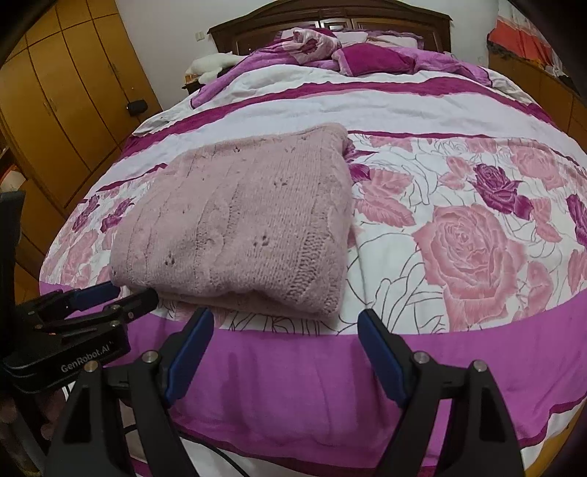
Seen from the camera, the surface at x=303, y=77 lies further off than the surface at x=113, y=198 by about 7.0 in.
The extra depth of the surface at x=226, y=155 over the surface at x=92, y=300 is 4.0 in.
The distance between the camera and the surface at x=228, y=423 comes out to 4.8 in.
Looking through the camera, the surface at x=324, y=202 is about 5.3 in away.
